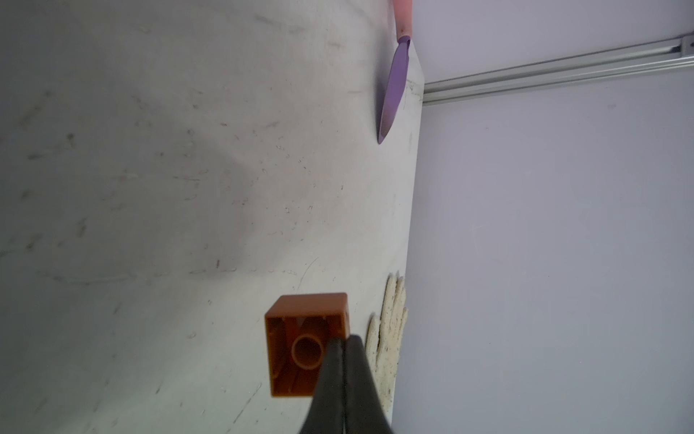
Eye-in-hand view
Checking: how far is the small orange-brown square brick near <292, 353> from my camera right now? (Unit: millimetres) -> 94 millimetres
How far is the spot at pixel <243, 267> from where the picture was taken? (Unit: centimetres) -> 14 centimetres
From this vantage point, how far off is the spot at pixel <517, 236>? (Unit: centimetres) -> 44 centimetres
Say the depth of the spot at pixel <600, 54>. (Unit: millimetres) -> 382 millimetres
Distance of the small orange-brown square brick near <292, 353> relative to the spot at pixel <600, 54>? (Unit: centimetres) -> 59 centimetres
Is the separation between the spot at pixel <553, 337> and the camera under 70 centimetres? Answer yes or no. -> yes
